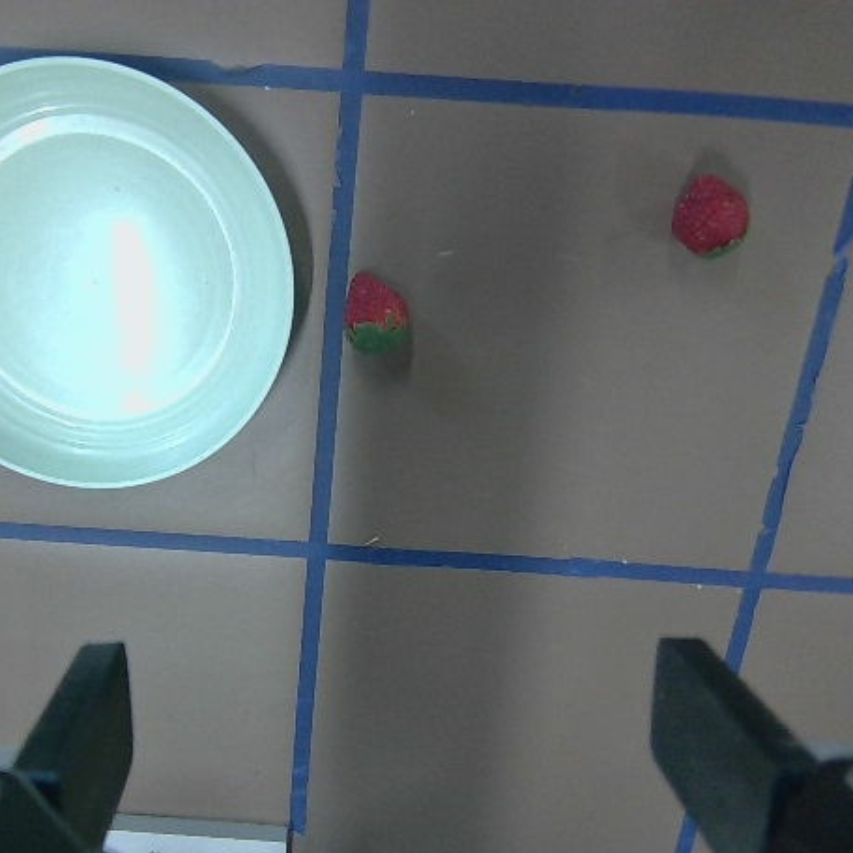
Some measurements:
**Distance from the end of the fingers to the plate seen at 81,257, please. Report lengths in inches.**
12.4

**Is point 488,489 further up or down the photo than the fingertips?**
up

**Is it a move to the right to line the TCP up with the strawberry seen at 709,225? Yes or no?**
yes

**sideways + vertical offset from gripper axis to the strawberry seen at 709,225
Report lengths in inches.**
right 5.9, then up 3.4

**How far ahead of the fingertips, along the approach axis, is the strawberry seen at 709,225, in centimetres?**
24.9

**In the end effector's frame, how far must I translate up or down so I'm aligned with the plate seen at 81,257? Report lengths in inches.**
up 2.9

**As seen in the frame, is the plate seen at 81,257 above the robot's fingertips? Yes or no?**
yes

